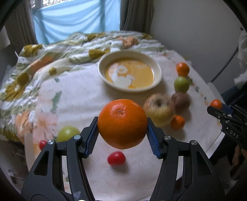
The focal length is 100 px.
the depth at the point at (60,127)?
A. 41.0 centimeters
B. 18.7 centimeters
B.

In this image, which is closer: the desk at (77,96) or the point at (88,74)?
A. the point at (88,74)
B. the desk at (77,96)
B.

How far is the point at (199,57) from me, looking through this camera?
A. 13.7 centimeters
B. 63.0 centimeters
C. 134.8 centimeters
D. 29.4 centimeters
B.

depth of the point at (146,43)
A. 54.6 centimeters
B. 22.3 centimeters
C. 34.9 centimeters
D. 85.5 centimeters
D.

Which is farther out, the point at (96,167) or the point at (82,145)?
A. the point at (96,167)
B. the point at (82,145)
A.

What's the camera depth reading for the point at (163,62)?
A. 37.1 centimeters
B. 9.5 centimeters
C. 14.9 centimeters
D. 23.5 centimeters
A.

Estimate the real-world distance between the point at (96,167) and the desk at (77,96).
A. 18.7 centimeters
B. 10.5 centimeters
A.

